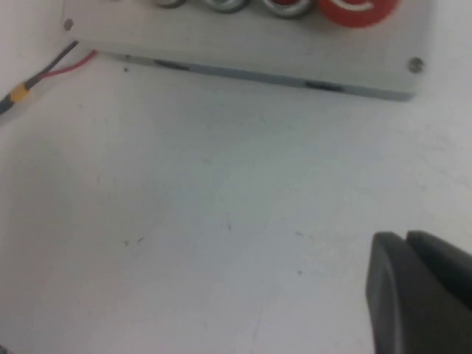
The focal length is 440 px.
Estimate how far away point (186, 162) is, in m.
0.317
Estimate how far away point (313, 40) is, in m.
0.225
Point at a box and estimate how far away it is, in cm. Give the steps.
Pixel: (243, 45)
Edges: (99, 50), (427, 50)
Size in pixels = 427 - 99 = 328 px
Actual size ≈ 18.6 cm
Distance from the camera = focal length · actual size / size in pixels = 440 · 18.6 / 328 = 25.0 cm
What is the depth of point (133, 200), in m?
0.329
